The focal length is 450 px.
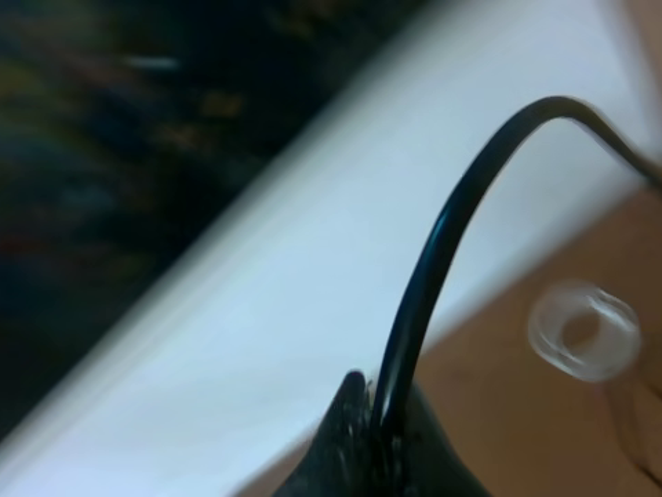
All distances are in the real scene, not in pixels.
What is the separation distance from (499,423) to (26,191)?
1657mm

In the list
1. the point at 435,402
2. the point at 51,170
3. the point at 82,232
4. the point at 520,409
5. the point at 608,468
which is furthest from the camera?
the point at 82,232

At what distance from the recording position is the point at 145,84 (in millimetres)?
1467

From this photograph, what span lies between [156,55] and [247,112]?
0.313 m

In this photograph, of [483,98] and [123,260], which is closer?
[483,98]

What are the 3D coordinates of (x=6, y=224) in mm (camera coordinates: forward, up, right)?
(1635, 84, -1116)

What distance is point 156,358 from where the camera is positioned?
0.657 meters

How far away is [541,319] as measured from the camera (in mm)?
643

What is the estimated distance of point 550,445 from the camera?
545 mm

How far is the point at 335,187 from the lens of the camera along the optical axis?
0.567m

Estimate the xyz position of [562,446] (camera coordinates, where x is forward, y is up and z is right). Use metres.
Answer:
(0.535, -0.248, 0.289)

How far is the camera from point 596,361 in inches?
22.00

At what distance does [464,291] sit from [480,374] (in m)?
0.132

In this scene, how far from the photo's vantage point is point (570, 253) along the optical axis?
66.7 cm

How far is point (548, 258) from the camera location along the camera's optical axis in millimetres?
690

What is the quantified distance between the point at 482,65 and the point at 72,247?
164.0cm

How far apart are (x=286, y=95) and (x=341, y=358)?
104.4 centimetres

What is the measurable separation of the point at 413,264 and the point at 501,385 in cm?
21.8

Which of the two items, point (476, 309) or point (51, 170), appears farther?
point (51, 170)

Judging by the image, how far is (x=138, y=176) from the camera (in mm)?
1608

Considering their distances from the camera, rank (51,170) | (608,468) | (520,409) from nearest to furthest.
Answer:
(608,468) → (520,409) → (51,170)

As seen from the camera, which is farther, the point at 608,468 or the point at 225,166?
the point at 225,166

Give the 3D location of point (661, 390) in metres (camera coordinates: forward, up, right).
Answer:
(0.492, -0.167, 0.389)
